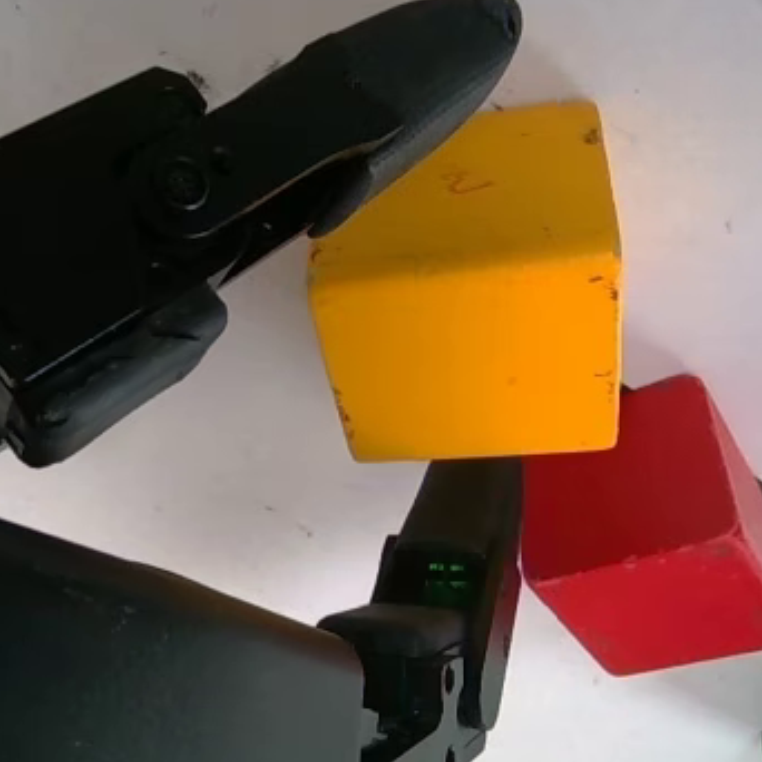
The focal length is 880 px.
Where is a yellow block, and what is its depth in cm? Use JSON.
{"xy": [466, 288], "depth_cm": 13.8}
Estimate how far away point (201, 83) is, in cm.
16.6
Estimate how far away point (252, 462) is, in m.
0.246
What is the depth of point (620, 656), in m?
0.207
